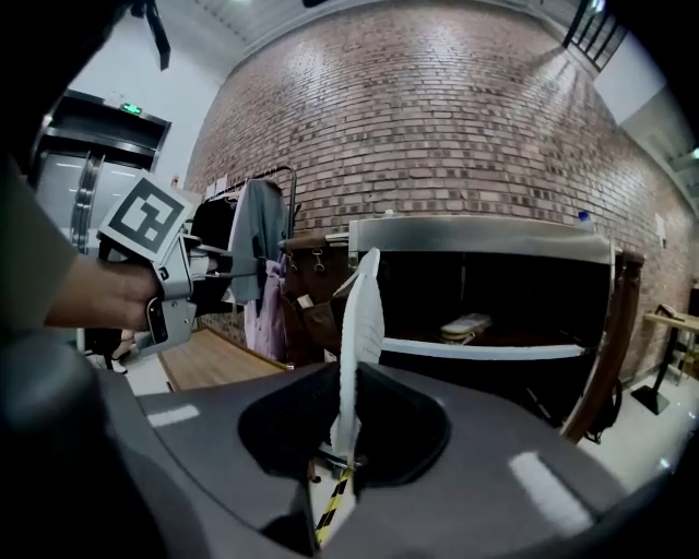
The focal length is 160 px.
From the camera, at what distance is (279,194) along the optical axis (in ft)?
2.651

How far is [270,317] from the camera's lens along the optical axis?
628 millimetres

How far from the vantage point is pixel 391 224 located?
0.356 meters

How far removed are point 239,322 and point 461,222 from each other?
1660 mm

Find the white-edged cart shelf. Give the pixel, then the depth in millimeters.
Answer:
(492,352), 305 millimeters

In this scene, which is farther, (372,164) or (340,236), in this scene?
(372,164)

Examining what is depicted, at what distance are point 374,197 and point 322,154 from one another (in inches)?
18.97

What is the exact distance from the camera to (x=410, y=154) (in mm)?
745

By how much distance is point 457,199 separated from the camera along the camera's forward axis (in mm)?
693

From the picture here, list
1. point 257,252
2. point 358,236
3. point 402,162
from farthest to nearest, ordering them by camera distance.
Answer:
point 402,162 > point 257,252 > point 358,236

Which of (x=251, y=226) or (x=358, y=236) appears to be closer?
(x=358, y=236)

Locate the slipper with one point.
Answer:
(360, 329)

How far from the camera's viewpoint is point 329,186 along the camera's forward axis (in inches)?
35.72

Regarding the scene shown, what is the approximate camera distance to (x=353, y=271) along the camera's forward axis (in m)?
0.398

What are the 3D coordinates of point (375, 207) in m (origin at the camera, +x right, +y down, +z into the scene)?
(0.127, -0.376, 0.831)

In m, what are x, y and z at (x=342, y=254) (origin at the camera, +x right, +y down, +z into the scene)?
(-0.025, -0.065, 0.448)

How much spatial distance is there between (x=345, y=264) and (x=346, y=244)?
0.057 m

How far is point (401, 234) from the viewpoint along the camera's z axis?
34.9cm

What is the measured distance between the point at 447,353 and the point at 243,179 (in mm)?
1772
